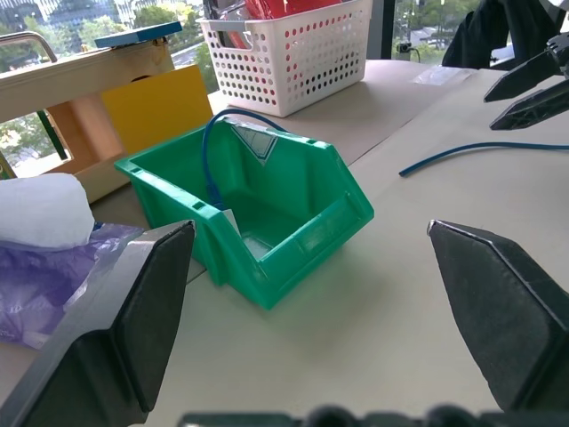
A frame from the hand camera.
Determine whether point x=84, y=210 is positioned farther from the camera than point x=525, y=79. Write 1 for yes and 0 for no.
0

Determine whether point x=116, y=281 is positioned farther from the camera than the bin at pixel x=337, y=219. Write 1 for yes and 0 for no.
0

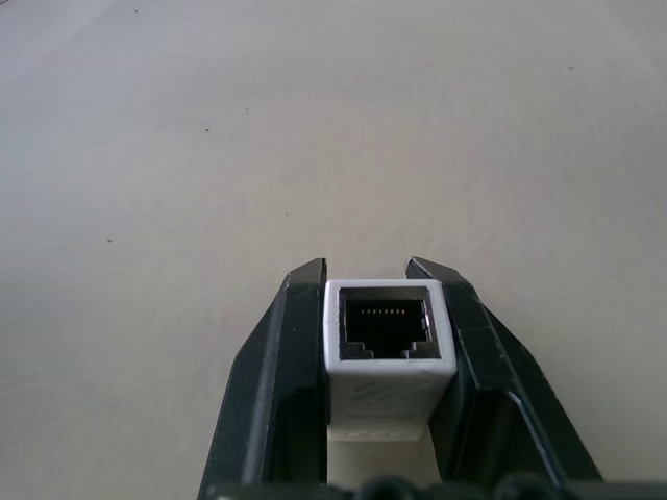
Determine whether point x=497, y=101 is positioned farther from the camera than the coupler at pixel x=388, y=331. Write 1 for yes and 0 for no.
1

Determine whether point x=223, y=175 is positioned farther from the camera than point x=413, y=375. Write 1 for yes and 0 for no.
1

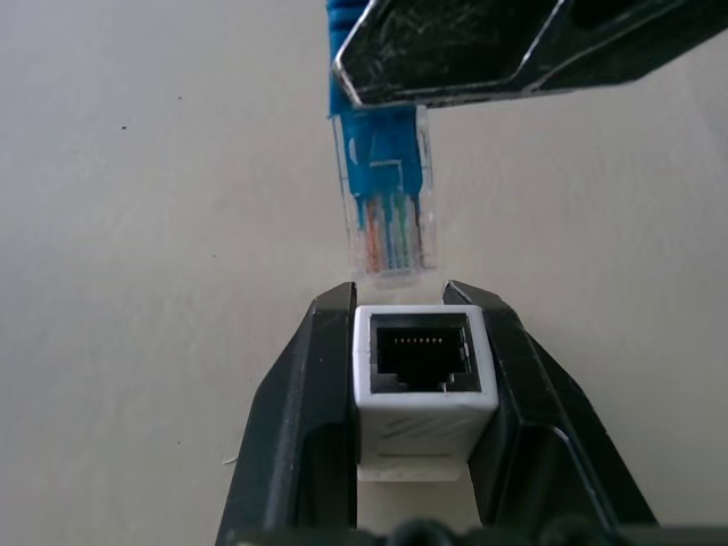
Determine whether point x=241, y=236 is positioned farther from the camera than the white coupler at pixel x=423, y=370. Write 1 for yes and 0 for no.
1

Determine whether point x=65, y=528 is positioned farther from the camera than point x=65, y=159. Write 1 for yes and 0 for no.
0

